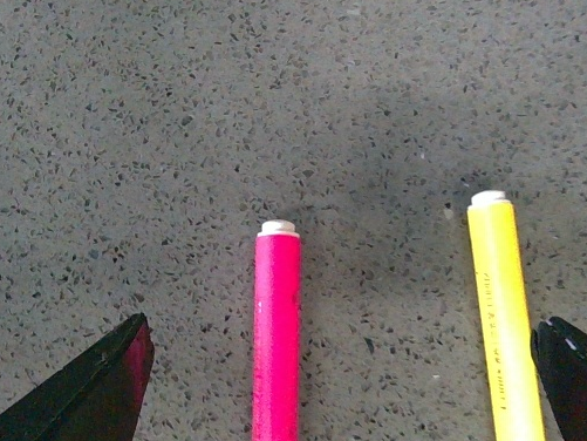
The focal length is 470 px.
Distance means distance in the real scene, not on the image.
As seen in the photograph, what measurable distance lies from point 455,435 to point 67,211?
0.159 meters

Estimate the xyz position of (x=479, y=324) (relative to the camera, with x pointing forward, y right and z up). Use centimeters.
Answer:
(15.7, 6.3, -3.5)

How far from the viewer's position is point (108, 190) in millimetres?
178

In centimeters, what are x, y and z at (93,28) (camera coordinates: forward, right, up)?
(19.1, -8.2, 7.9)

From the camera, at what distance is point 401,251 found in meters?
0.165

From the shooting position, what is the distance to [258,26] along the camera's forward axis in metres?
0.186

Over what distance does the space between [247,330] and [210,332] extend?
1.3 cm

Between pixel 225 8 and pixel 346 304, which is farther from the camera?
pixel 225 8

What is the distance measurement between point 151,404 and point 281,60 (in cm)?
13.5

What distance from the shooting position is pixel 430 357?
15.7cm

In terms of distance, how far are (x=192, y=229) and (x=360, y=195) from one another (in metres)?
0.062

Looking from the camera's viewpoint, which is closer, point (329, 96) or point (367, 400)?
point (367, 400)

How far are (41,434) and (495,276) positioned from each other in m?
0.132

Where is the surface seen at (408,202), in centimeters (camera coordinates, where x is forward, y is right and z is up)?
(16.8, 4.1, 0.7)

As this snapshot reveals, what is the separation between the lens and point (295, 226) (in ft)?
0.555

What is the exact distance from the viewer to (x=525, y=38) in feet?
0.582

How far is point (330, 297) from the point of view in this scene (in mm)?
164

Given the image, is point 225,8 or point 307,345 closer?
point 307,345

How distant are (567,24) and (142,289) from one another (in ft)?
0.620

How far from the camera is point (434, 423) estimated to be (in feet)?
0.501

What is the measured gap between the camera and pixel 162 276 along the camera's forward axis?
0.169 meters
